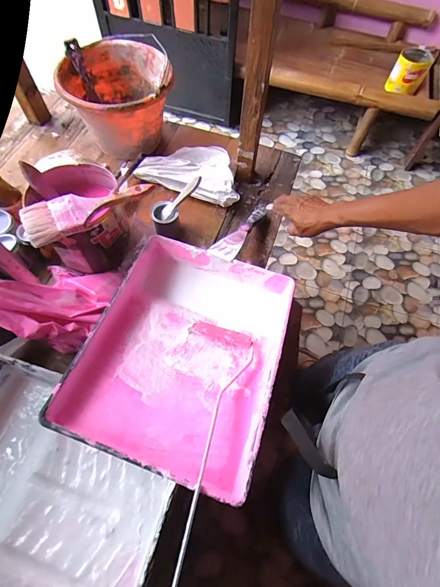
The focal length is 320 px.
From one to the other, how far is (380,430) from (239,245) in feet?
1.305

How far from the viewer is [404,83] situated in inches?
62.18

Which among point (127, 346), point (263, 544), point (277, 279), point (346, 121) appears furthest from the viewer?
point (346, 121)

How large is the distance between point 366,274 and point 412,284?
0.218m

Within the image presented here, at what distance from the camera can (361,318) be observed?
1428mm

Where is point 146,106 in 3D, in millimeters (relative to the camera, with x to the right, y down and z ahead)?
(-151, -381, 646)

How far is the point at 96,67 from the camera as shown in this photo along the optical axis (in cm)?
74.2

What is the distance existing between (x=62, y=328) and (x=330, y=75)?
1.868 m

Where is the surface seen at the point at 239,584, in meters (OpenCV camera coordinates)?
(0.063, 0.927, 1.006)

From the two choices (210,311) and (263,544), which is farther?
(263,544)

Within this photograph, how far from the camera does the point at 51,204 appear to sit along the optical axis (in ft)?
1.617

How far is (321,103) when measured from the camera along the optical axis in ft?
6.627

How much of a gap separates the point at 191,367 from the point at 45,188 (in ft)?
1.290

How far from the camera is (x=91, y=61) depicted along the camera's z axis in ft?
2.396

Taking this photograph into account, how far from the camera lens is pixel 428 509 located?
9.02 inches

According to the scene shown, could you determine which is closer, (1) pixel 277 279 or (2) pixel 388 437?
(2) pixel 388 437

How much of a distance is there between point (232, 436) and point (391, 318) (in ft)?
4.066

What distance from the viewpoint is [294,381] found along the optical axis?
1257mm

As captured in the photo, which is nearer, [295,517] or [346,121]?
[295,517]

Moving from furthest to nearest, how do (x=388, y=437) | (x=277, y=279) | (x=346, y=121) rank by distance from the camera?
1. (x=346, y=121)
2. (x=277, y=279)
3. (x=388, y=437)

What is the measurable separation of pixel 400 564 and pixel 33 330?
51.8 cm

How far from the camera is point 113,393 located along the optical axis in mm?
452

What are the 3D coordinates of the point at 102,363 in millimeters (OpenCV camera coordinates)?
(-174, 103, 468)
